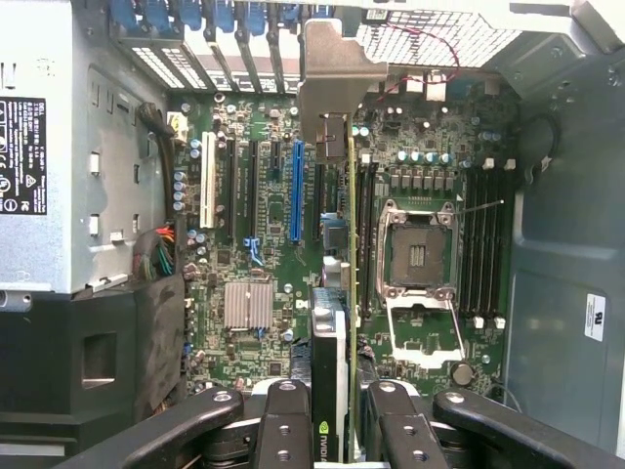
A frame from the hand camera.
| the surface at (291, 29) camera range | 9.6 in |
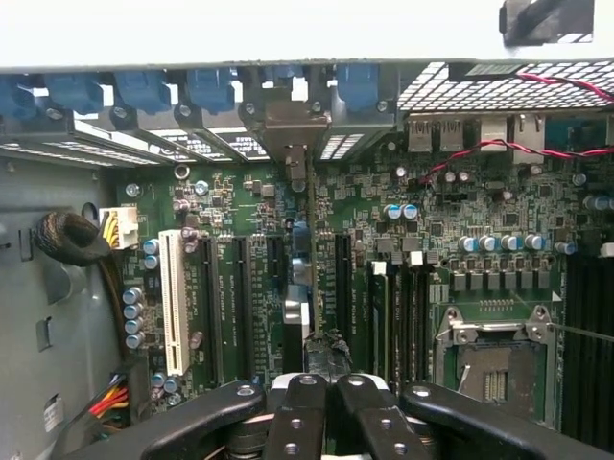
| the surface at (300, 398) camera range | 3.8 in |
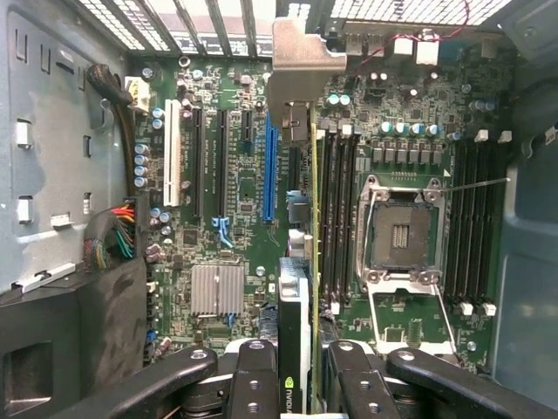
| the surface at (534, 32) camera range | 8.9 in |
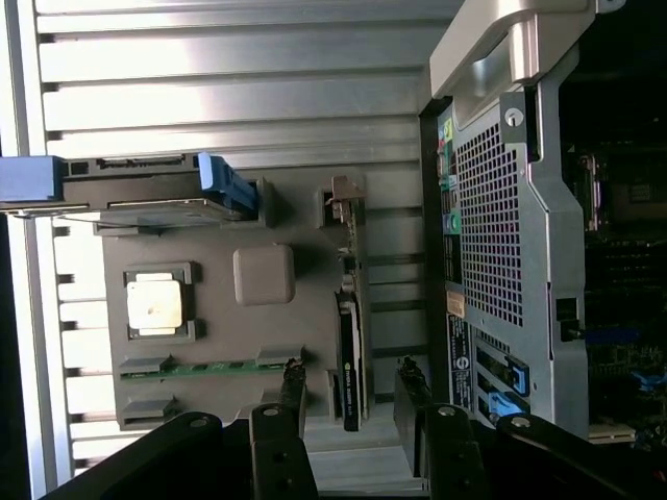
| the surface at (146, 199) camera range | 7.4 in |
